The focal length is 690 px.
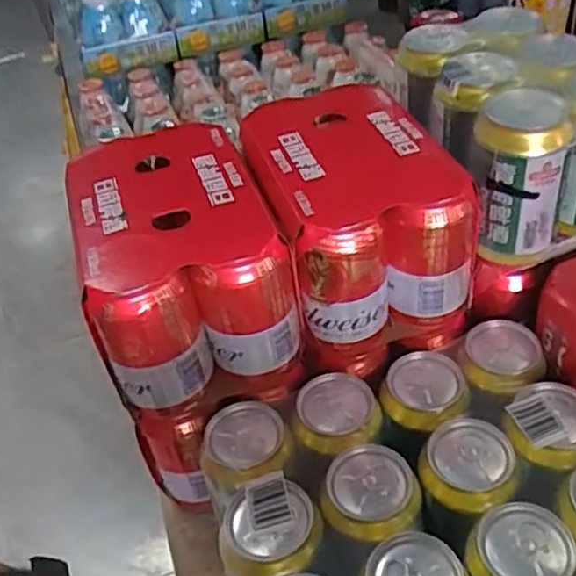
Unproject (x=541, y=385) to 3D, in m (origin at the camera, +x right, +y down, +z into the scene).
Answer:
(0.174, 0.067, 0.466)

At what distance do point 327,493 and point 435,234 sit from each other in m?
0.182

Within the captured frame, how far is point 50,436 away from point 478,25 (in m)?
1.633

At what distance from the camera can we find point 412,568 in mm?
381

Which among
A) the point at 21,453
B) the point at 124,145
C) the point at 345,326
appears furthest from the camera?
the point at 21,453

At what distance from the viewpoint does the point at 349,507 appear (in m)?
0.420

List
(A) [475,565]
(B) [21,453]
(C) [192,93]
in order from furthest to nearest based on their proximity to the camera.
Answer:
(B) [21,453] > (C) [192,93] > (A) [475,565]

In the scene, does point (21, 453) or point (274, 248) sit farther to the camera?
point (21, 453)

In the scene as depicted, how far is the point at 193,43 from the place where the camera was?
3.222 feet

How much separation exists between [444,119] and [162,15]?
0.622 metres

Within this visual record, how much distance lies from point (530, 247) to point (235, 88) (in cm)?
55.5

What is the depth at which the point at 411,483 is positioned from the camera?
1.403 feet

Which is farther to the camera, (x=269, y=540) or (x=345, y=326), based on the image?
(x=345, y=326)

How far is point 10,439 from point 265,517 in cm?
166.9

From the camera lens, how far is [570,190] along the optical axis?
474mm

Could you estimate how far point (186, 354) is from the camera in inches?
17.58

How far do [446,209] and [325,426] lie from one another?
16.6 centimetres

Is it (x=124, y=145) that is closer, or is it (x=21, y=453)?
(x=124, y=145)

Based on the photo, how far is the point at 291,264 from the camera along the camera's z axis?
0.458m

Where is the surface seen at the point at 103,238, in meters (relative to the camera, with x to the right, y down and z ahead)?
(-0.120, -0.032, 0.449)

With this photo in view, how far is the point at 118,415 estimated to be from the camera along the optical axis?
1.776 meters

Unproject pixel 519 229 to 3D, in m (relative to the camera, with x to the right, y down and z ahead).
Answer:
(0.160, -0.040, 0.467)

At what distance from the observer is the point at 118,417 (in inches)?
70.10
